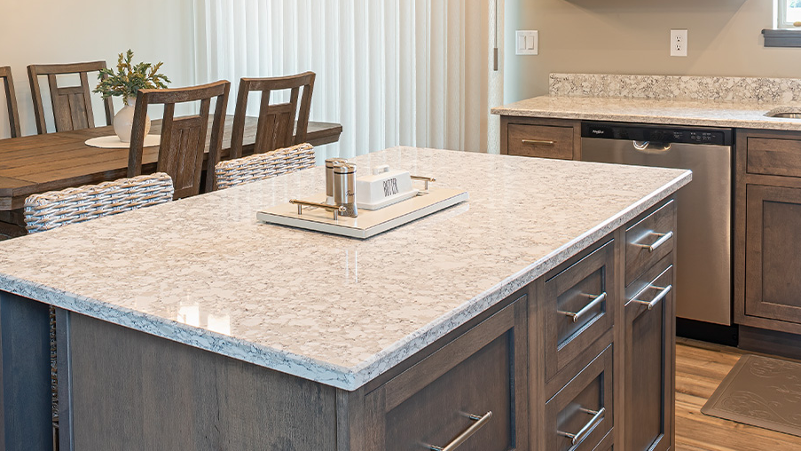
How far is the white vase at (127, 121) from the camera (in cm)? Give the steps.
Endpoints: (127, 99), (148, 133)
Physical span ~ 16.8 cm
Span in pixels = sqrt((148 - 127)**2 + (133 - 99)**2) = 40 px
Focal length ~ 940 px
Depth = focal length * physical span / span in pixels = 940 * 16.8 / 40 = 394.8 cm
